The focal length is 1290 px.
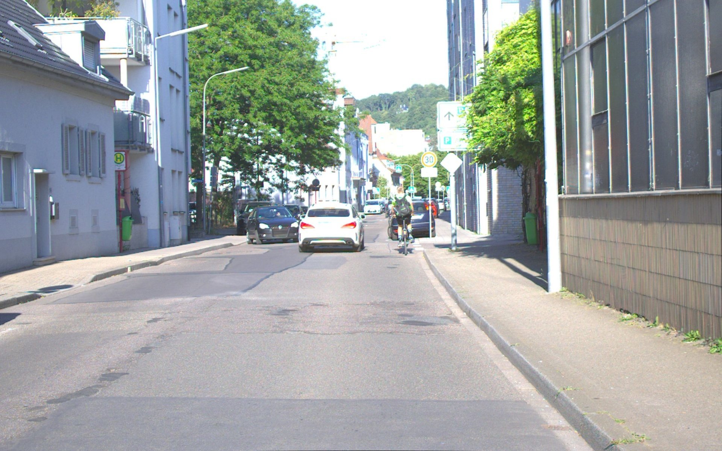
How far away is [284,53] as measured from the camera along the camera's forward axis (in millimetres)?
73773

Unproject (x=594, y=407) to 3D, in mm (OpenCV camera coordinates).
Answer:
(1654, 1303, 9042)

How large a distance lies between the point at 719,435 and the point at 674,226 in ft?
16.4

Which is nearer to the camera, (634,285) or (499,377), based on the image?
(499,377)

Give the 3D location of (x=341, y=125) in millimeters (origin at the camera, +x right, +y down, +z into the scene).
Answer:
(-1056, -5831, 79089)

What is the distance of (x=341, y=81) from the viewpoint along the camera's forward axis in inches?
3107

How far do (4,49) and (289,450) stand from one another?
19.8 meters

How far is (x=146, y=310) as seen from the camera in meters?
19.1

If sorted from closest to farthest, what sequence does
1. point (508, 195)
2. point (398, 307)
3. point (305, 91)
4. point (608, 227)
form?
point (608, 227)
point (398, 307)
point (508, 195)
point (305, 91)

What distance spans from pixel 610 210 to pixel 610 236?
1.05ft

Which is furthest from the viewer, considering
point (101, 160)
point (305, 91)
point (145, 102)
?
point (305, 91)

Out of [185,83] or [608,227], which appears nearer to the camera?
[608,227]

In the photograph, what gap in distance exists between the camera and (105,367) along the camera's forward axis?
485 inches

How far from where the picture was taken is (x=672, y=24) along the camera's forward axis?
13.0 m

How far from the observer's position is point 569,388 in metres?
9.99

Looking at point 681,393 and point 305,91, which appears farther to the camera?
point 305,91

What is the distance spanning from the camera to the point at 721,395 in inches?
363

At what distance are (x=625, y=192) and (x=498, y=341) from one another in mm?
2472

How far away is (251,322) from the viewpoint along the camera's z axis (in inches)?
642

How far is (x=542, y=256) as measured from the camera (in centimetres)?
2798

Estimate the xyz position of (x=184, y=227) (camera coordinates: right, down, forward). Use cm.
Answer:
(-628, 24, 4640)

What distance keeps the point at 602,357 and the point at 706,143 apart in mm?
2172

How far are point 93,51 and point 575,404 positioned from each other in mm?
27441
